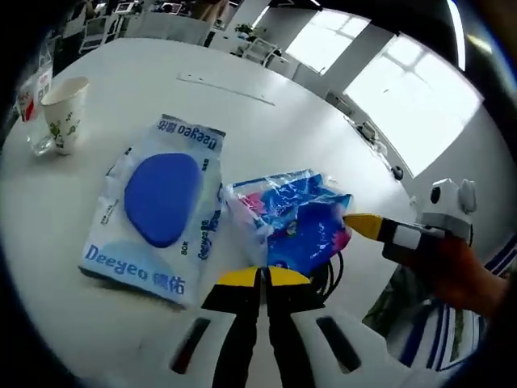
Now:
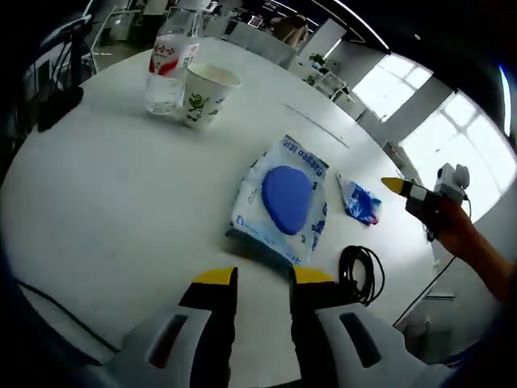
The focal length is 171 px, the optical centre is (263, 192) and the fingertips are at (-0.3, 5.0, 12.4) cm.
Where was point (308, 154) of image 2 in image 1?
[191, 128]
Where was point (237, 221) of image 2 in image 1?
[87, 256]
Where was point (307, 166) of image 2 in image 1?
[193, 143]
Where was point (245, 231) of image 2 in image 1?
[93, 268]
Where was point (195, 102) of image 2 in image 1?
[53, 130]
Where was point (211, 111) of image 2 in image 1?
[68, 130]
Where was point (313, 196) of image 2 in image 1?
[203, 180]
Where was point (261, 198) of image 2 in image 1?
[123, 210]
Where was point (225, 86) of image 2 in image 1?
[71, 98]
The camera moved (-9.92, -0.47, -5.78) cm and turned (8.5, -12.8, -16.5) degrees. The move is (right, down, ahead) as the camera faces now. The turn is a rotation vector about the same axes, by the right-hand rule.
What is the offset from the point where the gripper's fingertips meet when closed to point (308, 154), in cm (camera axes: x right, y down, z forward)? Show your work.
In image 1: (191, 128)
Lens distortion: too large to triangulate
Depth ≈ 28.3 cm
Right of the camera ≈ 7.7 cm
Down from the camera ≈ -6.6 cm
From the fingertips = (right, down, depth) - fingertips = (7.7, -6.6, 28.3) - (-0.3, 5.0, 12.4) = (8.0, -11.6, 15.9) cm
Between the fingers? no
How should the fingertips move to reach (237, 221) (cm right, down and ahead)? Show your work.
In image 1: (87, 256)
Lens distortion: too large to triangulate
Depth ≈ 14.8 cm
Right of the camera = (x - centre x) · depth / focal length = (237 - 263) · 14.8 / 171 = -2.3 cm
Down from the camera = (y - centre y) · depth / focal length = (221 - 192) · 14.8 / 171 = 2.5 cm
From the fingertips = (right, down, depth) - fingertips = (-2.3, 2.5, 14.8) - (-0.3, 5.0, 12.4) = (-2.0, -2.5, 2.4) cm
Between the fingers? no
